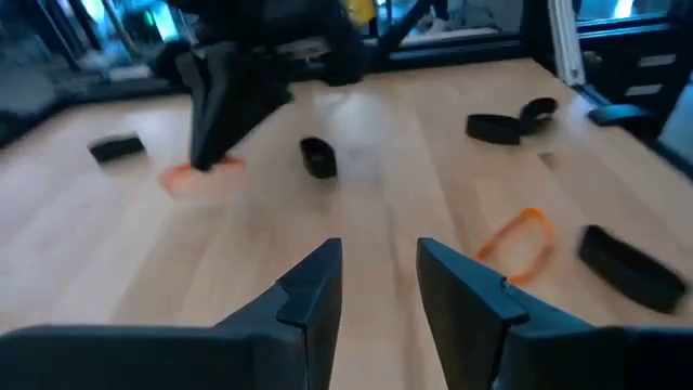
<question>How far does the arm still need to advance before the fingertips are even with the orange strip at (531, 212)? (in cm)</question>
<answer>About 14.3 centimetres.</answer>
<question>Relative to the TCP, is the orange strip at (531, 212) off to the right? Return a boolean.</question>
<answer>true</answer>
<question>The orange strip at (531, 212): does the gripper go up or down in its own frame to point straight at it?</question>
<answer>Down.</answer>
